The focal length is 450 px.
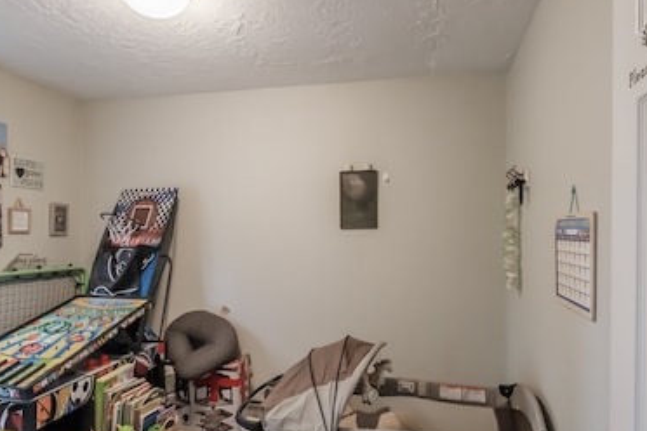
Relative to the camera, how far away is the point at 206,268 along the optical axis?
121 inches

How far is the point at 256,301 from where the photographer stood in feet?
9.80

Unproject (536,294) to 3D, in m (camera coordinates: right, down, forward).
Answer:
(0.91, 0.34, 1.94)

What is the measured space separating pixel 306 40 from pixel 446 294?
167cm

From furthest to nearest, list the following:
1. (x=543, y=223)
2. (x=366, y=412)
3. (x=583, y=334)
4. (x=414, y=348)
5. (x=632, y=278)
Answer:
(x=414, y=348) > (x=366, y=412) > (x=543, y=223) > (x=583, y=334) > (x=632, y=278)

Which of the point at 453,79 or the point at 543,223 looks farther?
the point at 453,79

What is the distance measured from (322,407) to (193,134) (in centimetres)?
213

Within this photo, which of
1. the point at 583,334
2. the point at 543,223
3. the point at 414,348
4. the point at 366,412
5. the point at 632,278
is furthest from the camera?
the point at 414,348

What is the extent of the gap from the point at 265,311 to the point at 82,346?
1.16 metres

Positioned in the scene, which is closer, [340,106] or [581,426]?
[581,426]

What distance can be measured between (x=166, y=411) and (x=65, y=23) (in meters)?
1.97

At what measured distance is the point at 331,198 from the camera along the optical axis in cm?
293

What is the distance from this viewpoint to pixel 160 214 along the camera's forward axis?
10.0ft

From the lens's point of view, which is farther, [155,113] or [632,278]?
[155,113]

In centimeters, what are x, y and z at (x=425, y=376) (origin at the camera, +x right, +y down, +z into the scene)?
(63, 101, 277)

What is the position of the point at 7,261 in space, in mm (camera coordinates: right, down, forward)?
(-1907, 284, 2650)

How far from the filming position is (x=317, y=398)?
171cm

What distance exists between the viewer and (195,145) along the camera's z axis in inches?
123

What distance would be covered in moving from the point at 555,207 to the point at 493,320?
50.3 inches

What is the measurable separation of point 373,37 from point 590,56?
1.20 metres

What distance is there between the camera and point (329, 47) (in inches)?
94.7

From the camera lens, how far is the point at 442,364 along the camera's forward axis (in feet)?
9.03

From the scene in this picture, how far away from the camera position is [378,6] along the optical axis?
1.99 meters
